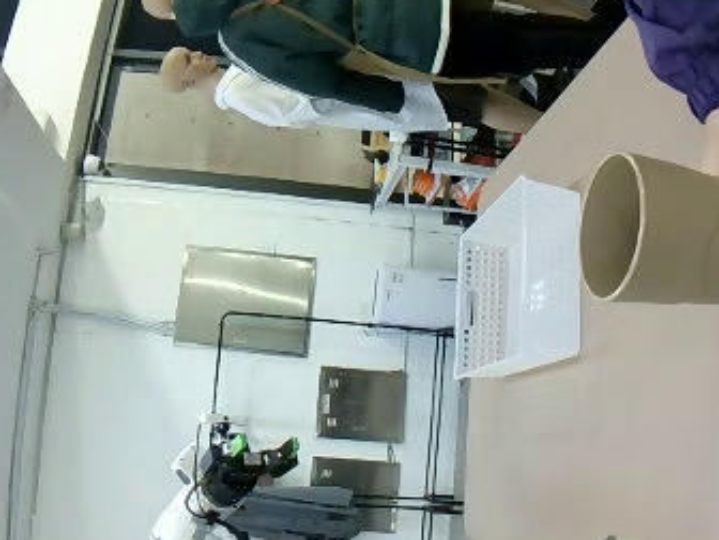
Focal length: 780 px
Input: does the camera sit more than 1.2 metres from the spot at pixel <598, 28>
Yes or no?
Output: Yes.
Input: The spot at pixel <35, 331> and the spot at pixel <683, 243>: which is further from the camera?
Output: The spot at pixel <35, 331>.
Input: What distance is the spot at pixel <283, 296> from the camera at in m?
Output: Roughly 4.3 metres.
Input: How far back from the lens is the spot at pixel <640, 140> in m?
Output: Roughly 0.7 metres.
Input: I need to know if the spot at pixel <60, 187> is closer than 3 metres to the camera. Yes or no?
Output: No.
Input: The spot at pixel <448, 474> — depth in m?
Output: Roughly 4.1 metres.
